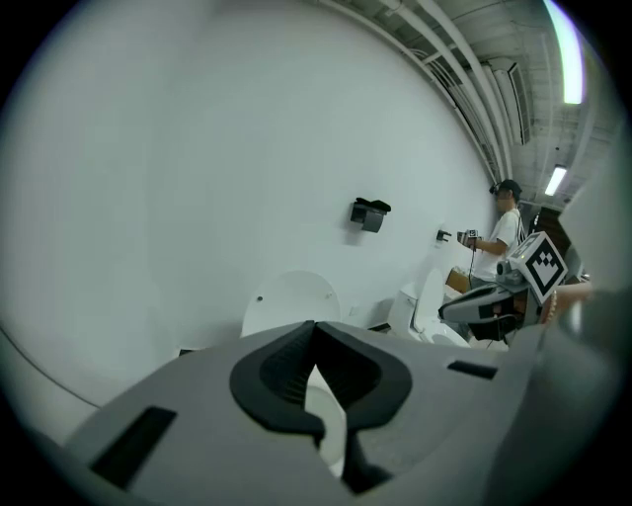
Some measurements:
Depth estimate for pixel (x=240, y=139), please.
54.1 centimetres.
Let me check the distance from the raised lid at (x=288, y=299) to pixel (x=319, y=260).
39.8 centimetres.
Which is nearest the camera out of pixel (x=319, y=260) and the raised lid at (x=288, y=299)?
The raised lid at (x=288, y=299).
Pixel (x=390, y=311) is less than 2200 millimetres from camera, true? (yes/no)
Yes.
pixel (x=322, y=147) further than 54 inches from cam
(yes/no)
No.
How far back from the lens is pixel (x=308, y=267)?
84.4 centimetres.
